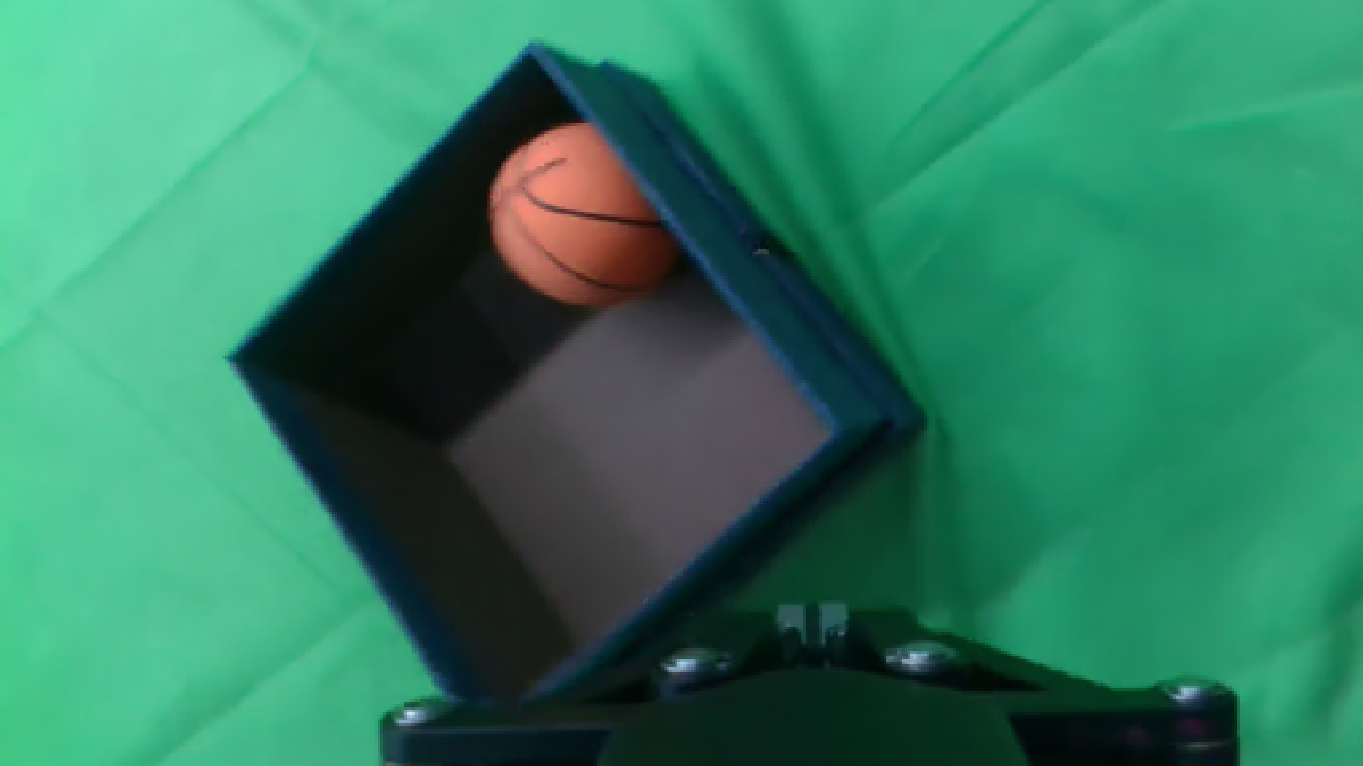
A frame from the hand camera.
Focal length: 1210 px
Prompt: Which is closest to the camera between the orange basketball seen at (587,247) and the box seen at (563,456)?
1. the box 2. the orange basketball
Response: 2

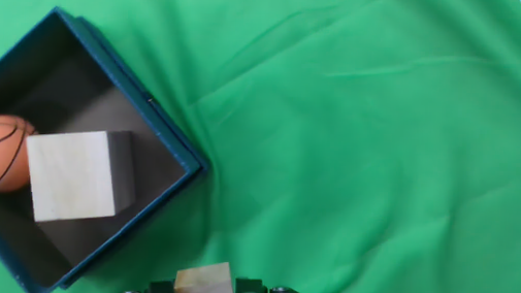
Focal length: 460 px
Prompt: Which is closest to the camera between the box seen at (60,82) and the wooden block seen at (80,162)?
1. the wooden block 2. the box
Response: 1

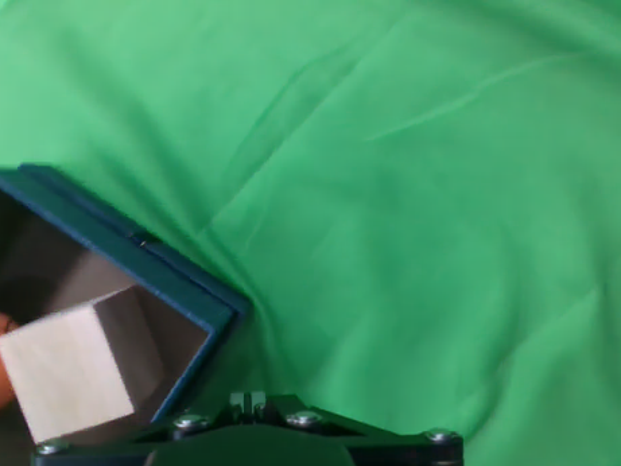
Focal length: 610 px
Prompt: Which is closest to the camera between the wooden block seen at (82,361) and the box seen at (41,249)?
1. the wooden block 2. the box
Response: 1

